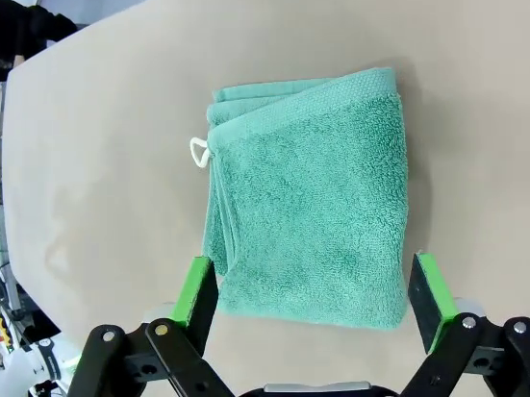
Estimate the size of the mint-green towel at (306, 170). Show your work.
Real size ≈ 18.8 cm
Endpoints: (302, 320), (309, 79)
Size in the image = sqrt((309 - 302)^2 + (320 - 79)^2) = 241 px
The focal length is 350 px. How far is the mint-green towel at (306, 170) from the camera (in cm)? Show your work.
Depth = focal length * real size / size in the image = 350 * 18.8 / 241 = 27.3 cm
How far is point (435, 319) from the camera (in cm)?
9.8
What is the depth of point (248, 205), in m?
0.290
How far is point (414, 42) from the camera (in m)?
0.241
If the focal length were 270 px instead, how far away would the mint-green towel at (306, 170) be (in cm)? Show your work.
Depth = focal length * real size / size in the image = 270 * 18.8 / 241 = 21.1 cm
